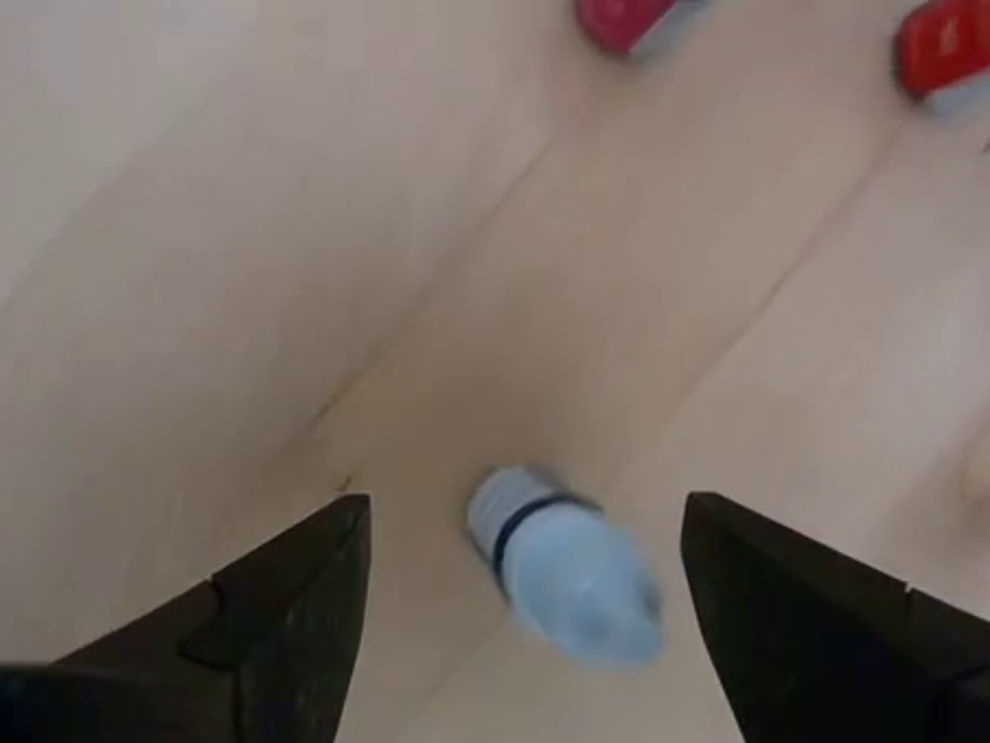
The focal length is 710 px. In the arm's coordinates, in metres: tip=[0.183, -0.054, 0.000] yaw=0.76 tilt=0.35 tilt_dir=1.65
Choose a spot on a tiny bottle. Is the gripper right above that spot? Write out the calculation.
Tiny bottle: at (577, 579)
Spot straight below the gripper: (505, 526)
Error right in the picture: about 0.001 m
Error up in the picture: about -0.001 m
Picture right, in the arm's axes = (cos(yaw), sin(yaw)) = (cos(0.76), sin(0.76)) = (0.725, 0.689)
Picture up, in the arm's axes = (-sin(yaw), cos(yaw)) = (-0.689, 0.725)
Move = error right * picture right + error up * picture up = 0.001 * (0.725, 0.689) + (-0.001) * (-0.689, 0.725) = (0.001, 0.000) m
Target = tip + move = (0.183, -0.054) + (0.001, 0.000) = (0.184, -0.054) m
Length of the move = sqrt(0.001^2 + 0.000^2) = 0.001 m
Lined up (within 0.02 m)? 0.001 < 0.02, so yes
